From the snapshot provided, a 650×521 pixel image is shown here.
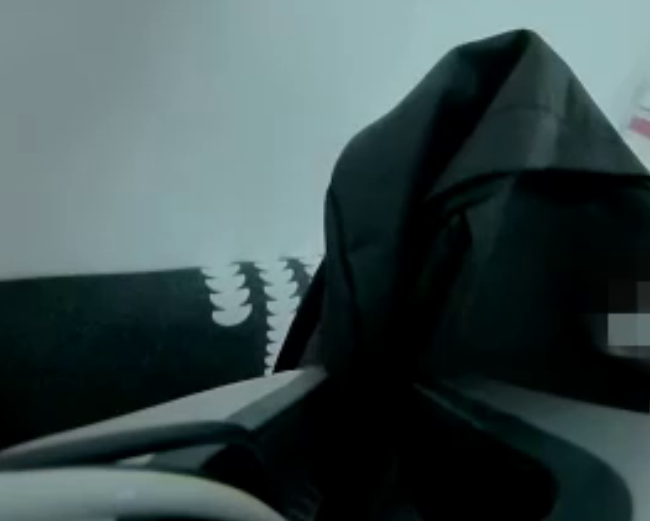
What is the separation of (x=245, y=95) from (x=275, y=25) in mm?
71

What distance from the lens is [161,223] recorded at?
0.365 meters

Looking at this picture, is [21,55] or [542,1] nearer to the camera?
[21,55]

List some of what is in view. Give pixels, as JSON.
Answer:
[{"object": "dark cloth", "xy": [490, 228]}]

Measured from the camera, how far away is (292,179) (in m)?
0.425

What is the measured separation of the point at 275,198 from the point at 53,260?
240 millimetres

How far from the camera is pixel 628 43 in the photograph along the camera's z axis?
0.750 metres

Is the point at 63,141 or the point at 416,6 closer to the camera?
the point at 63,141

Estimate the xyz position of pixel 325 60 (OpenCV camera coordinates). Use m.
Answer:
(-0.002, -0.206, 0.349)

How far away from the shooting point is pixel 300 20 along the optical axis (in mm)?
307

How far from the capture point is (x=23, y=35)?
0.199m

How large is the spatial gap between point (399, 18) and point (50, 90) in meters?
0.355

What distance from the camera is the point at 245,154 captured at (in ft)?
1.216

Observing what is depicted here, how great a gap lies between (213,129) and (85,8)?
15.3cm

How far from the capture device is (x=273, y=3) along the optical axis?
284mm

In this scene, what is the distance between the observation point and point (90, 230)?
0.324 m

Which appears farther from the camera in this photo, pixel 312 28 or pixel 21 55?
pixel 312 28

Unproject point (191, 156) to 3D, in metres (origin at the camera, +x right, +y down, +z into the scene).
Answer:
(-0.129, -0.096, 0.339)
